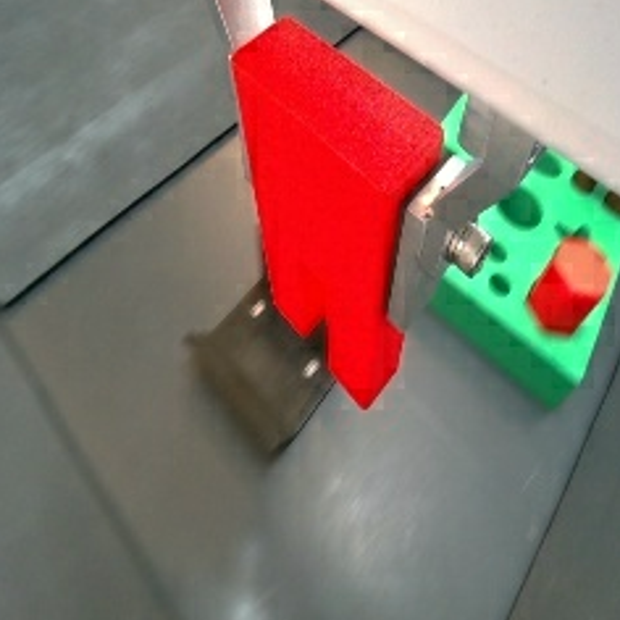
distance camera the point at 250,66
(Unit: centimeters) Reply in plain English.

From the lens, the point at 250,66 is about 12.5 centimeters away.

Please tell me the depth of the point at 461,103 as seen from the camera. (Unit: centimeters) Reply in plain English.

From the viewpoint of this photo, the point at 461,103 is 52.1 centimeters away.

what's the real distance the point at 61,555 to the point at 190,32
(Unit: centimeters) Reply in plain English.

Measured in 3D, the distance from the point at 61,555 to the point at 190,32 is 46.3 centimeters.

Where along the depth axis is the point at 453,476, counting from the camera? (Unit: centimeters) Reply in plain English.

The camera is separated from the point at 453,476 by 38.2 centimeters.

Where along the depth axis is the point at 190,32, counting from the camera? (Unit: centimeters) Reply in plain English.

Measured from the camera, the point at 190,32 is 52.5 centimeters away.

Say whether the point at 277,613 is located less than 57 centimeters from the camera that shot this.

yes

